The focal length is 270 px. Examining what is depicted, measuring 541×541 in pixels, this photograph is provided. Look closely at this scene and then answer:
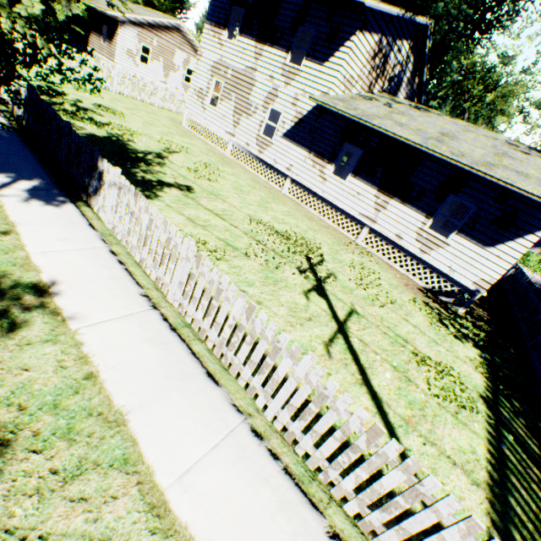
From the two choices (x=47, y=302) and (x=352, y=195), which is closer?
(x=47, y=302)

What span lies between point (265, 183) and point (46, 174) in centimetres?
1061

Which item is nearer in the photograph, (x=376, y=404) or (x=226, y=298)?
(x=226, y=298)

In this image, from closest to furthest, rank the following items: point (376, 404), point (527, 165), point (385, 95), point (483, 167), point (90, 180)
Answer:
point (376, 404) → point (90, 180) → point (483, 167) → point (527, 165) → point (385, 95)

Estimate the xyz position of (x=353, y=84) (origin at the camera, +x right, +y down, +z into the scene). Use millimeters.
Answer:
(4124, -9232, 13398)

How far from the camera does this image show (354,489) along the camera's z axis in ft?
11.3

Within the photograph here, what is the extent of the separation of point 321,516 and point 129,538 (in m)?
1.92

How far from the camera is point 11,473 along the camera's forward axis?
2.27 metres

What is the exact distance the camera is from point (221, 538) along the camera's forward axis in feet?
8.14

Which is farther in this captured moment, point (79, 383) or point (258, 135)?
point (258, 135)

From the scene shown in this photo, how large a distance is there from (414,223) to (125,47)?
97.8 feet

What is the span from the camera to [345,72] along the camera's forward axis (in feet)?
40.8

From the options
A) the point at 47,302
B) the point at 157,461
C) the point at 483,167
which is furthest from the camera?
the point at 483,167

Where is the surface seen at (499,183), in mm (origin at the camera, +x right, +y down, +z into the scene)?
(7245, -2772, 8570)

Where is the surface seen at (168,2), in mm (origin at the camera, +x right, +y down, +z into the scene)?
(-10797, -28448, 28672)

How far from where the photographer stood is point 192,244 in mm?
4086

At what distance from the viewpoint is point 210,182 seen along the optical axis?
11.4 m

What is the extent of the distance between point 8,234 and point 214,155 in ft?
42.9

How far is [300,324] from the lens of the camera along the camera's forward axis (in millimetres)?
5820

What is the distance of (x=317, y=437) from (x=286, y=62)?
16187 mm

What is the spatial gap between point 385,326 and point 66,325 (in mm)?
6920

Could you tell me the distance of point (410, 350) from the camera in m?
6.82

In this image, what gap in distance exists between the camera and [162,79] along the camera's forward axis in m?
28.4
